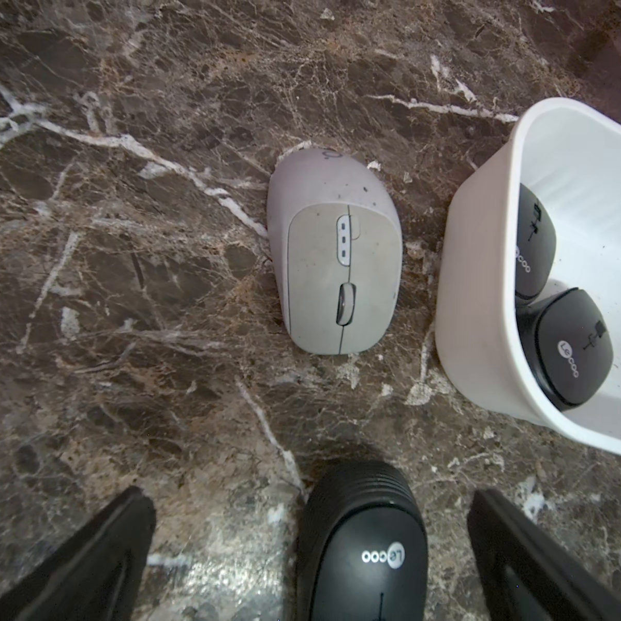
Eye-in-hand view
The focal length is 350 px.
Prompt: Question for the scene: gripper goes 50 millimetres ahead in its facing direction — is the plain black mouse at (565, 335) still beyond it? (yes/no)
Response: yes

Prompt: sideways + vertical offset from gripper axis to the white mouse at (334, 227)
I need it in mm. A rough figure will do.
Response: right by 11 millimetres, then up by 48 millimetres

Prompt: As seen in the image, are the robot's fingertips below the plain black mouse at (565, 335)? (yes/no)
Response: yes

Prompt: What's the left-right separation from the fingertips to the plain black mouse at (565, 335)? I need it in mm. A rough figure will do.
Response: right by 148 millimetres

